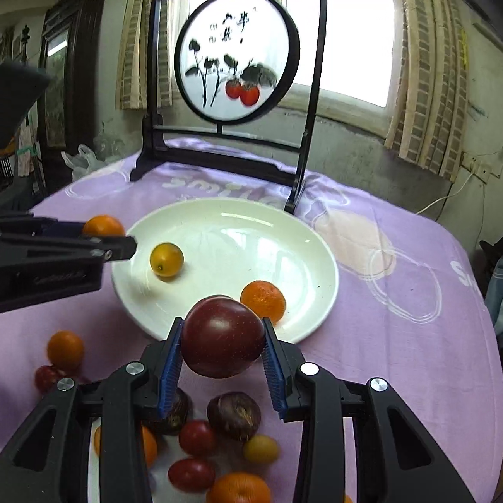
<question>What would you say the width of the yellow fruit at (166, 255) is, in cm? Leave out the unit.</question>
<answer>3.6</answer>
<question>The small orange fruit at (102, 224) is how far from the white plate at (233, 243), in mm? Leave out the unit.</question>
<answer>190</answer>
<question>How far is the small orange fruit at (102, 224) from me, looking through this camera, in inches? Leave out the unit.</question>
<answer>6.2</answer>
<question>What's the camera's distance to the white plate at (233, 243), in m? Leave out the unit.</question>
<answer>0.318</answer>
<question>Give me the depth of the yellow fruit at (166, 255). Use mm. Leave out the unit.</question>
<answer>244</answer>
